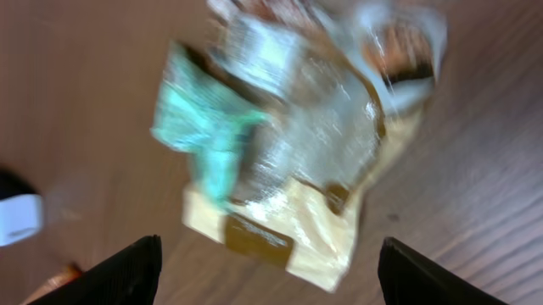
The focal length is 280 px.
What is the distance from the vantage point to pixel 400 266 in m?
0.08

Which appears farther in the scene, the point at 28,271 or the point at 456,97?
the point at 28,271

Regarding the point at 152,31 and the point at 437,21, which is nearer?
the point at 437,21

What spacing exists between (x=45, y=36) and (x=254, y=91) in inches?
10.10

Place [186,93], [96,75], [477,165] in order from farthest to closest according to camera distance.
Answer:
[96,75], [186,93], [477,165]

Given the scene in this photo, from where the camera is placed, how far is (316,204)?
20.5 cm

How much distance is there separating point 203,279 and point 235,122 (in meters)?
0.22

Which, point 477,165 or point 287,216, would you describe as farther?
point 287,216

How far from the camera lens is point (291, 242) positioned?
227 millimetres

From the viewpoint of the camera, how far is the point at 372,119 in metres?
0.17

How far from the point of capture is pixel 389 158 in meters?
0.18

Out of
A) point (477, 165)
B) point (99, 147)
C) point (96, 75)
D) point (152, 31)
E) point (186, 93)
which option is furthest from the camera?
point (99, 147)

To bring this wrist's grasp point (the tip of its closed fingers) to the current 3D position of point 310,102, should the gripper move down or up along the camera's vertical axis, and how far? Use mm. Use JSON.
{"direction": "up", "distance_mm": 65}

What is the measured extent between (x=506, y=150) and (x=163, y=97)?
0.26 m

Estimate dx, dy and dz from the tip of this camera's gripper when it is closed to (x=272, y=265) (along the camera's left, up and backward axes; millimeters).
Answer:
(-4, -79, -177)

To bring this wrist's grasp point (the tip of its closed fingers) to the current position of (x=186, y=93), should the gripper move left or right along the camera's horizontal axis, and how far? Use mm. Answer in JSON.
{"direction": "left", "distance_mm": 63}

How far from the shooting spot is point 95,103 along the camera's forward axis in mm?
292

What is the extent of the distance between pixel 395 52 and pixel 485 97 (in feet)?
0.20

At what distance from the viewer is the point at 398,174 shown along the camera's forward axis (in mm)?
193

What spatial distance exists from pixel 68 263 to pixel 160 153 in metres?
0.34

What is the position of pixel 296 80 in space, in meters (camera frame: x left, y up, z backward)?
(-0.017, 0.043, -0.168)

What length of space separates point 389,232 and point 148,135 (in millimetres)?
238

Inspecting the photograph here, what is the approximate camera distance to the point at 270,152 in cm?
19.9

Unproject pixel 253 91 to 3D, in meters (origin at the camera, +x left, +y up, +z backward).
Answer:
(0.011, 0.041, -0.188)

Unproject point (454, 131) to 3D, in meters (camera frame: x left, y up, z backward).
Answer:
(-0.115, 0.012, -0.170)

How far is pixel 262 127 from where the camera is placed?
0.20m

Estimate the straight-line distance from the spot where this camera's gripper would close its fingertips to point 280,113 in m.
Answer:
0.11
